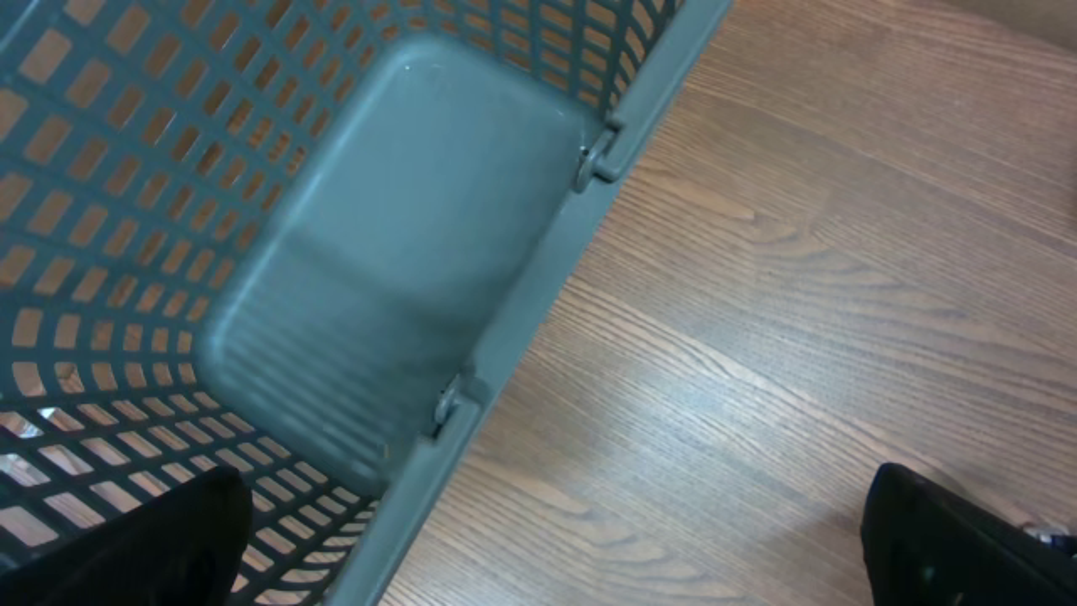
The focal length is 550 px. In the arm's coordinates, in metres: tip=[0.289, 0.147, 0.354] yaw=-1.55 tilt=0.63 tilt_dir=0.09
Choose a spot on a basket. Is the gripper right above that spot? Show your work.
Basket: at (312, 175)
Going straight down, the gripper lands at: (561, 421)
Offset right in the picture ≈ -0.216 m
Offset up in the picture ≈ 0.205 m
Picture right, in the arm's axes = (cos(yaw), sin(yaw)) = (cos(-1.55), sin(-1.55)) = (0.021, -1.000)
Picture up, in the arm's axes = (-sin(yaw), cos(yaw)) = (1.000, 0.021)
Move = offset right × picture right + offset up × picture up = -0.216 × (0.021, -1.000) + 0.205 × (1.000, 0.021) = (0.200, 0.220) m
New position = tip + move = (0.289, 0.147) + (0.200, 0.220) = (0.489, 0.367) m
Distance to move = √(0.200² + 0.220²) = 0.297 m
Lined up (within 0.02 m)? 0.297 ≥ 0.02, so no
